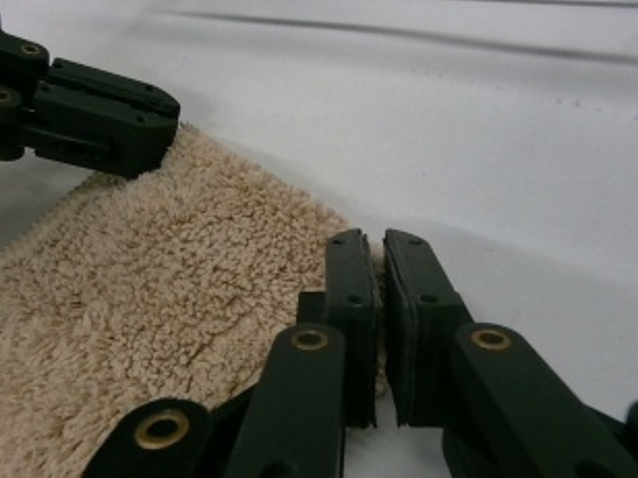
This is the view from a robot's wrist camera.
How far is the towel at <156, 301> located from the point at <587, 387>? Tell me briefly.
Best guess: 9.5 cm.
What distance is the point at <417, 17> from the camera at? Tell me briefly.
Somewhere near 15.9 cm.
For this image, determine the depth of the towel at <156, 301>. Tell me briefly.
Its depth is about 10.3 cm.
